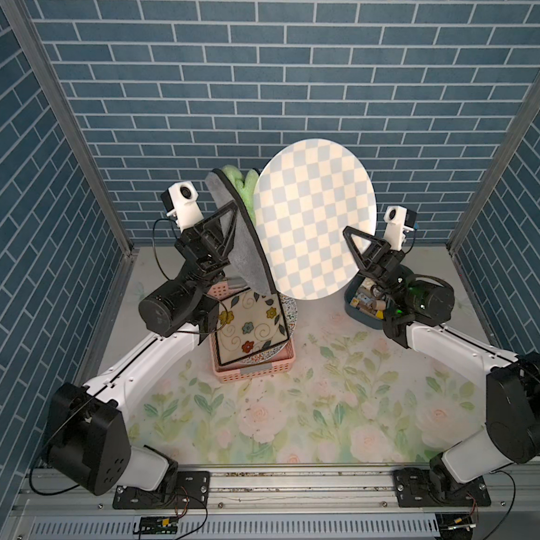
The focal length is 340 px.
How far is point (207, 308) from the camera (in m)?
0.574
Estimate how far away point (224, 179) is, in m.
0.443
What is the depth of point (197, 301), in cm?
49.6
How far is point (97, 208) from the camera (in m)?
1.093
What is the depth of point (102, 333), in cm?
103.1
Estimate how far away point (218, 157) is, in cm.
99.8
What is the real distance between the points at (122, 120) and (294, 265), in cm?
70.0
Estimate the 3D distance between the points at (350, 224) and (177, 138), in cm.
62.1
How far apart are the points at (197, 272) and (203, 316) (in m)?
0.124
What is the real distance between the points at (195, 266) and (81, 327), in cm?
71.2
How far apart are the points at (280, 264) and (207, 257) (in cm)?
11.5
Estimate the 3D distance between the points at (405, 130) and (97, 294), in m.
1.041
